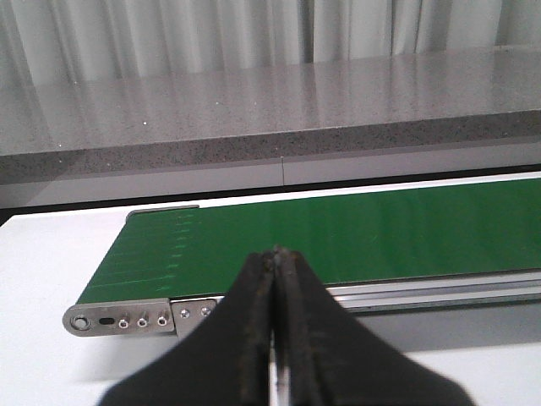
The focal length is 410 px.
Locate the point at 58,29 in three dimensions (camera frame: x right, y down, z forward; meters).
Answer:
(-0.522, -0.380, 1.026)

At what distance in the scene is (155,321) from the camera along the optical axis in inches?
12.22

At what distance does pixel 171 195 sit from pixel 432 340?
1.400 feet

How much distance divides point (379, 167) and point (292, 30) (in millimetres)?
552

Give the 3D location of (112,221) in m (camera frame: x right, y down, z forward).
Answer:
(-0.225, 0.052, 0.589)

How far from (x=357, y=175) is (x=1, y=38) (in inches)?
37.49

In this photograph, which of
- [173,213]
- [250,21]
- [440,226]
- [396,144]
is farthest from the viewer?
[250,21]

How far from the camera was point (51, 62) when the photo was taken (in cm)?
106.4

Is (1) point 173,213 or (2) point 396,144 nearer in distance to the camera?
(1) point 173,213

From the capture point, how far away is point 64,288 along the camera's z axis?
1.474ft

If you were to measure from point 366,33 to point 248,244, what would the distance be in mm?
814

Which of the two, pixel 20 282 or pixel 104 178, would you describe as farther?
pixel 104 178

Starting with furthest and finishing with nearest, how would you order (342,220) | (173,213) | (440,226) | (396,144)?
(396,144), (173,213), (342,220), (440,226)

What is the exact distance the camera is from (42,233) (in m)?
0.574

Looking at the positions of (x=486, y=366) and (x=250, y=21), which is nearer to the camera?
(x=486, y=366)

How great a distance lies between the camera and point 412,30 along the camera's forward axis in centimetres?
102.4

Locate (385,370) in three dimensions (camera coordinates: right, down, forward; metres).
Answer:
(0.017, 0.028, 0.064)

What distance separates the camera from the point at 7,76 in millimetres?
1073

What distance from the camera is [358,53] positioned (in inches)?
41.69

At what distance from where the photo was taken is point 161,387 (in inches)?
2.32

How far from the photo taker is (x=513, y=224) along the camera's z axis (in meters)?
0.366

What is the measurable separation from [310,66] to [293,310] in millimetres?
1045

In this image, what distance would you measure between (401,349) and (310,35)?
2.841 ft
